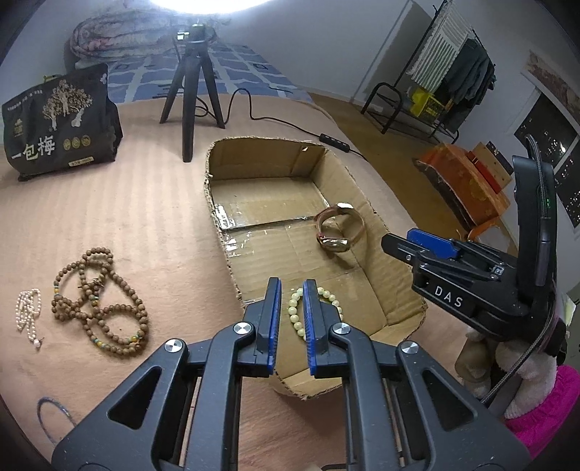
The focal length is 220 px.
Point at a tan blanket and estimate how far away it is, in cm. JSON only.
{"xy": [141, 205], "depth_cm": 22.2}
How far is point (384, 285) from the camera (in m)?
0.239
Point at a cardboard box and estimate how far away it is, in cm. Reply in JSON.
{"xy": [266, 188], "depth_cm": 29.0}
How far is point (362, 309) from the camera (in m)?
0.231
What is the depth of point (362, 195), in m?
0.262
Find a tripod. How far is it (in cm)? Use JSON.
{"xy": [196, 58], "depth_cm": 21.6}
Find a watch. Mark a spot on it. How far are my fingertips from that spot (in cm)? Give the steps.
Where the fingertips would meet: pixel (290, 287), depth ~ 13.1 cm
Watch: pixel (333, 244), depth ~ 24.8 cm
Ahead = object depth - fingertip depth = 24.8 - 13.1 = 11.7 cm
Right of the fingertips ~ 4.8 cm
Down from the fingertips ~ -1.8 cm
Total distance = sqrt(ahead**2 + right**2 + down**2) = sqrt(11.7**2 + 4.8**2 + (-1.8)**2) = 12.8 cm
